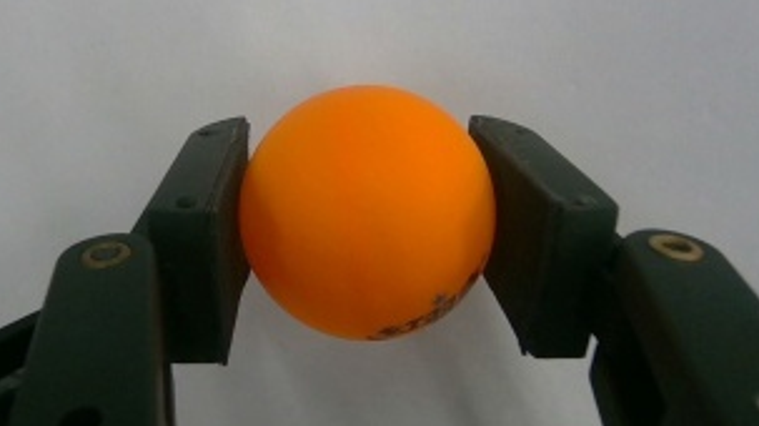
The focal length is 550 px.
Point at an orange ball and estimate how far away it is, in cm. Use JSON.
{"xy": [369, 209], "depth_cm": 8.0}
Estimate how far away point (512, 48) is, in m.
0.124
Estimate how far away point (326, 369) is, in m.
0.124
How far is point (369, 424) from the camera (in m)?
0.122
